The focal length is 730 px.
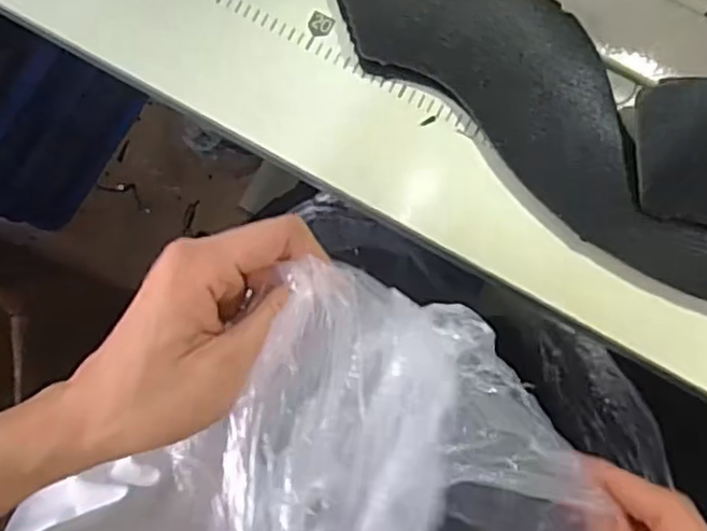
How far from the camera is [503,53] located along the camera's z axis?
33.0cm

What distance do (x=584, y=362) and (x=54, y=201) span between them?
82.3 centimetres

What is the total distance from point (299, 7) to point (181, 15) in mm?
57

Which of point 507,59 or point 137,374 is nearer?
point 137,374

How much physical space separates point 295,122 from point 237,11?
6.2cm

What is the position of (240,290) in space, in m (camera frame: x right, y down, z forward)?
(-0.048, 0.009, 0.309)

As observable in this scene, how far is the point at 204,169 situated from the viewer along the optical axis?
3.541 feet

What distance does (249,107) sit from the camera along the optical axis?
339 millimetres

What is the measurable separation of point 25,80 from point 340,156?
2.017 feet

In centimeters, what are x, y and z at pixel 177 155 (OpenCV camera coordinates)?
(-26.4, -16.8, 107.6)

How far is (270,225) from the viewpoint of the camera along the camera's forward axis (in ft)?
0.988

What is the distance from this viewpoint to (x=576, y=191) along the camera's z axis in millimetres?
328

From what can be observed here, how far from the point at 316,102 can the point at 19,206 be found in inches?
29.23

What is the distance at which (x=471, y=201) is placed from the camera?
1.118ft

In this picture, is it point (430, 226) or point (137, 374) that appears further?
point (430, 226)

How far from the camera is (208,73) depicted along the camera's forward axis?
0.339m

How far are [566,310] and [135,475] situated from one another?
0.909 ft

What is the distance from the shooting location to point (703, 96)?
307mm

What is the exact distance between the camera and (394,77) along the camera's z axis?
33.7 centimetres

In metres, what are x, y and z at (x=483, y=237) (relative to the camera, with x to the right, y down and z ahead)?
(0.060, -0.015, 0.342)
